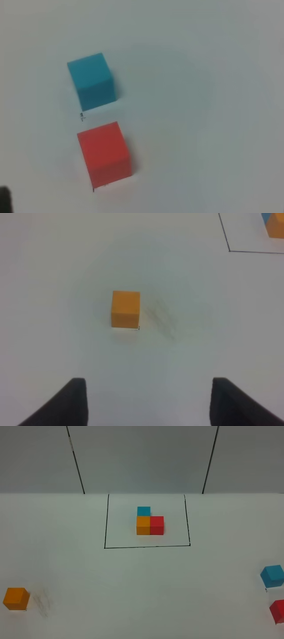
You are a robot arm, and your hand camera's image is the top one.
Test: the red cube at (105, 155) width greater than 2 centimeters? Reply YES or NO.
YES.

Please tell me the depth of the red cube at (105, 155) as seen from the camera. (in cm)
Looks like 30.9 centimeters.

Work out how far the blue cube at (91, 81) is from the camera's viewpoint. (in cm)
35.4 centimeters.

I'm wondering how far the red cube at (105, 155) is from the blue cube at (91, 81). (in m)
It's about 0.085 meters.

